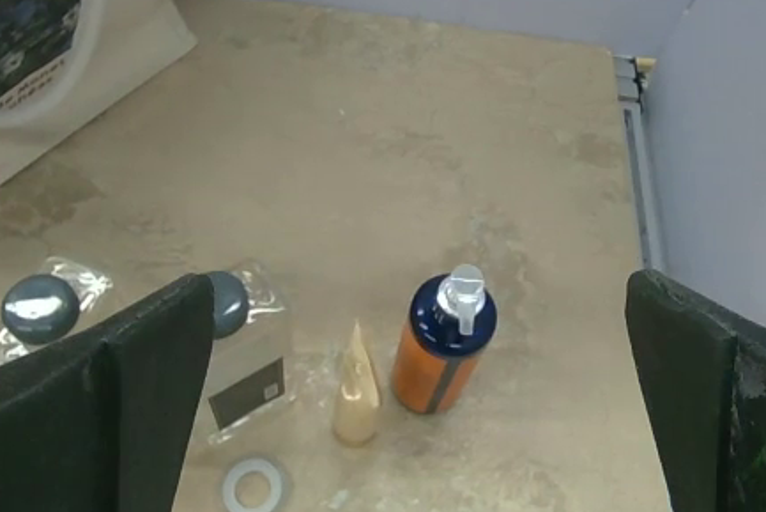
How far do the fingertips need to slide left or right to match up with the orange bottle at (453,316) (mm)?
19 millimeters to the right

With respect to the gripper, is the black label at (260,387) located on the left or on the right?
left

Suppose you drive the end effector forward by 80 millimeters. Would you still come up short of the black label at (260,387)?
yes

How far away does the orange bottle at (453,316) sit from the point where this was shot (mm)?
406 millimeters

